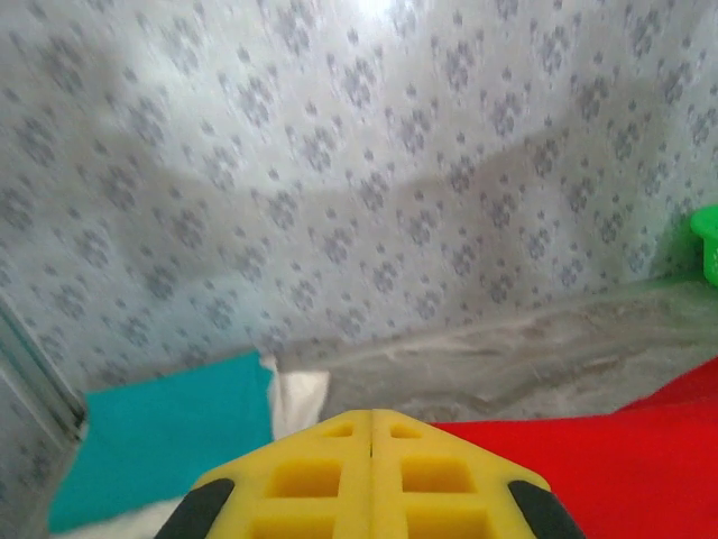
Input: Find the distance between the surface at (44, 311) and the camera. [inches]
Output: 21.8 in.
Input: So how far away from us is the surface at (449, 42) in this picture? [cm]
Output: 48.2 cm.
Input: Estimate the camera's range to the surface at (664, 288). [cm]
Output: 67.0 cm.
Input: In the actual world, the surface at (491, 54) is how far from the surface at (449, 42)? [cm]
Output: 5.4 cm.
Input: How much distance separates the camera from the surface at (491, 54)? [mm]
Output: 496 mm.
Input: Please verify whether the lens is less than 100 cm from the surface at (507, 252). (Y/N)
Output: Y.
